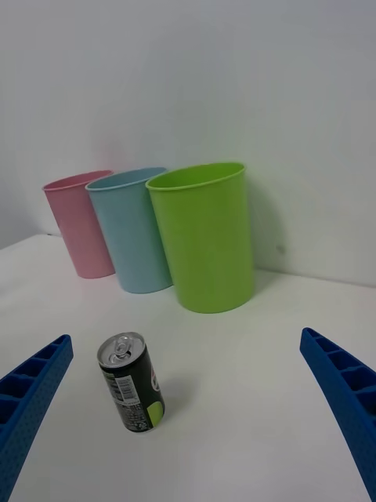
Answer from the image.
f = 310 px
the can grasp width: 1.9 inches
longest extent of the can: 4.4 inches
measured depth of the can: 12.2 inches
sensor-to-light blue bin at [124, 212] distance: 21.6 inches
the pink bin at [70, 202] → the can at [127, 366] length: 17.4 inches
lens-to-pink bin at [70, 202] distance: 25.4 inches
